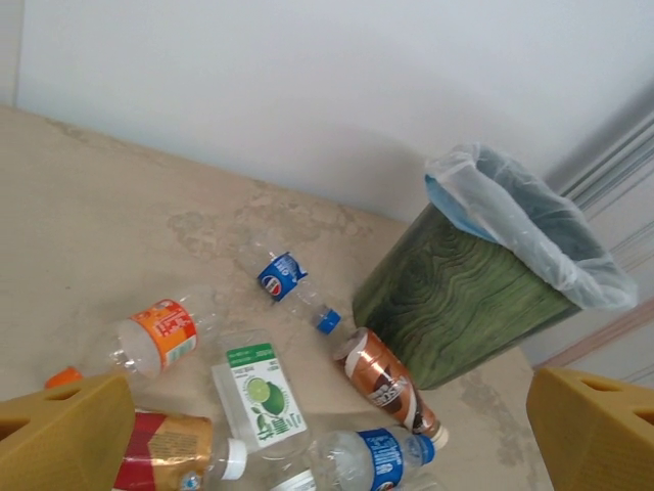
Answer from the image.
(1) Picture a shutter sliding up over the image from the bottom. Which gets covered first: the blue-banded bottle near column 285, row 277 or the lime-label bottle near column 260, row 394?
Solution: the lime-label bottle
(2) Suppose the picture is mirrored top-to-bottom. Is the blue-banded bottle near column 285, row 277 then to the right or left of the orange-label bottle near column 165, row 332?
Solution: right
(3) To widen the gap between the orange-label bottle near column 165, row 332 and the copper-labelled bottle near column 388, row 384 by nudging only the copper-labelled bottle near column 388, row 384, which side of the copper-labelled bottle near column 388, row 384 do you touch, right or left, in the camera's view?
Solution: left
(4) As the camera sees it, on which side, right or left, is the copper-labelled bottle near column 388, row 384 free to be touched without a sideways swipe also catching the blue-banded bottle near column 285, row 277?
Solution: right
